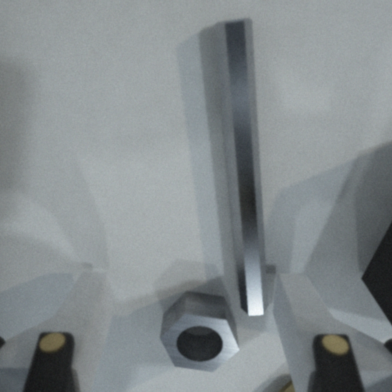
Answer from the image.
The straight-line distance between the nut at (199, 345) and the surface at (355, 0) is 3.8 inches.
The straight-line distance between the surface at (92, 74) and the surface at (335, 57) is 2.1 inches.
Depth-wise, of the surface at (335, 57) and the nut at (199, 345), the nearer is the surface at (335, 57).
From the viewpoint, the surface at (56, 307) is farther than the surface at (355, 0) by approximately 1.3 inches.
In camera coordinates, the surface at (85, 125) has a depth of 3.6 inches.
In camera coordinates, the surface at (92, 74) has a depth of 3.4 inches.
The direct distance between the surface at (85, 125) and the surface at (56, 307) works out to 2.3 inches.
